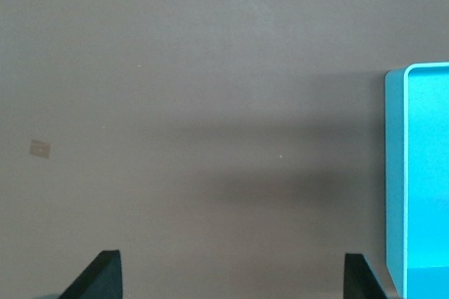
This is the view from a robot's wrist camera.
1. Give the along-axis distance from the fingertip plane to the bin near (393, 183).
33.9 cm in the pointing direction.
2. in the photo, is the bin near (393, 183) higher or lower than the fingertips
In the photo, the bin near (393, 183) appears higher than the fingertips.
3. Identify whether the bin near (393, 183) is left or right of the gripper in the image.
Right, I think.
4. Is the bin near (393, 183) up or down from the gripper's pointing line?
Move down.
